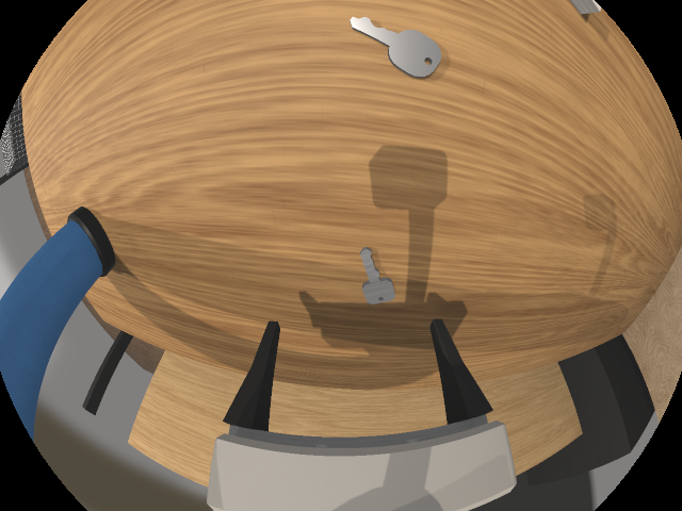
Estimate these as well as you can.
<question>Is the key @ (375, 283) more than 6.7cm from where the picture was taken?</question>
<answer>Yes.</answer>
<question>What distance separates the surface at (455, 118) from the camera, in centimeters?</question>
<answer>9.1cm, roughly.</answer>
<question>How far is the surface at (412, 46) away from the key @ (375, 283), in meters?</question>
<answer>Close to 0.148m.</answer>
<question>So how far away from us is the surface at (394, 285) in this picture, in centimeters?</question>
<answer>Estimated at 16.2cm.</answer>
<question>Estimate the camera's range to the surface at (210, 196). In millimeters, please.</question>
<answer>About 124mm from the camera.</answer>
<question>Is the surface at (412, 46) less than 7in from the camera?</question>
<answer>Yes.</answer>
